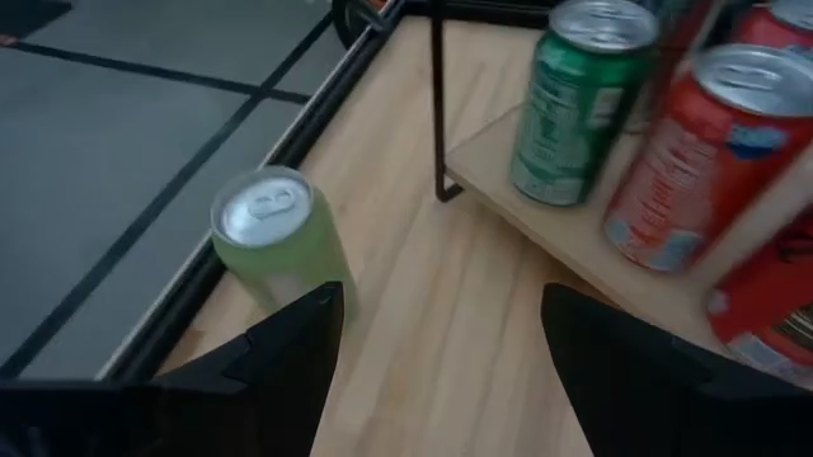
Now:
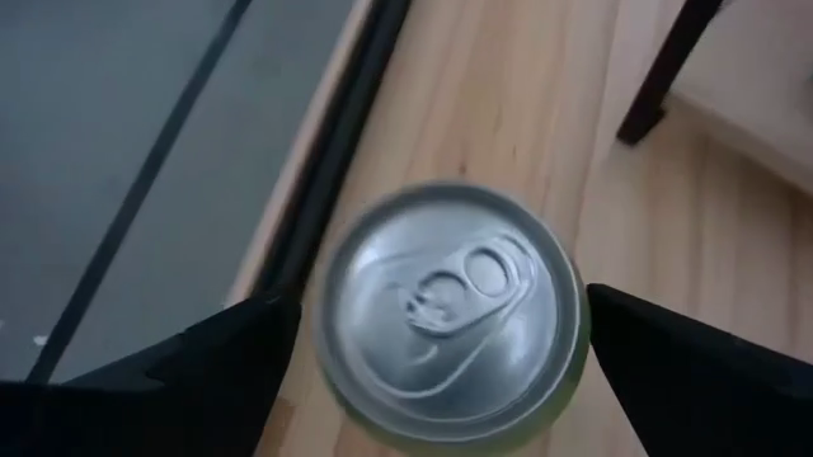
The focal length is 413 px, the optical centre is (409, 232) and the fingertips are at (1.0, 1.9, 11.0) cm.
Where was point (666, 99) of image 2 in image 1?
[450, 174]
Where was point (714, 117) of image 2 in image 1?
[469, 184]
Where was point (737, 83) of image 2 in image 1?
[476, 167]
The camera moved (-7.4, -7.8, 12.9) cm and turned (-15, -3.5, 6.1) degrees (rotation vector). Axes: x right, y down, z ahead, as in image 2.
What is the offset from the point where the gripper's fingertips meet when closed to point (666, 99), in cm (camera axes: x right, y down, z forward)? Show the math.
In image 1: (450, 174)
Lens distortion: small
Corrected for the turn = (450, 174) rotated by (15, 3.5, -6.1) degrees = (467, 50)
Disparity in x = 467 − 666 = -199 px
Pixels from centre = 467 − 409 = 58 px
Depth = (focal length × move right − pixels from centre × move ahead) / disparity = (413 × (-7.4) − 58 × 12.9) / (-199) = (-3056.2 − 748.2) / (-199) = -3804.4 / (-199) = 19.1 cm
Right of the camera = (x − centre x) × depth / focal length = (666 − 409) × 19.1 / 413 = 11.9 cm
Down from the camera = (y − centre y) × depth / focal length = (99 − 232) × 19.1 / 413 = -6.2 cm
Offset = (right, down, depth) − fingertips = (11.9, -6.2, 19.1) − (1.0, 1.9, 11.0) = (10.9, -8.1, 8.1) cm
Between the fingers? no
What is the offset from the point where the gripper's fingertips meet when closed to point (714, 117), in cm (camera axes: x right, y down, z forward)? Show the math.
In image 1: (469, 184)
Lens distortion: small
Corrected for the turn = (469, 184) rotated by (15, 3.5, -6.1) degrees = (488, 59)
Disparity in x = 488 − 714 = -226 px
Pixels from centre = 488 − 409 = 79 px
Depth = (focal length × move right − pixels from centre × move ahead) / disparity = (413 × (-7.4) − 79 × 12.9) / (-226) = (-3056.2 − 1019.1) / (-226) = -4075.3 / (-226) = 18.0 cm
Right of the camera ≈ 13.5 cm
Down from the camera ≈ -5.1 cm
Offset = (right, down, depth) − fingertips = (13.5, -5.1, 18.0) − (1.0, 1.9, 11.0) = (12.5, -7.0, 7.0) cm
Between the fingers? no
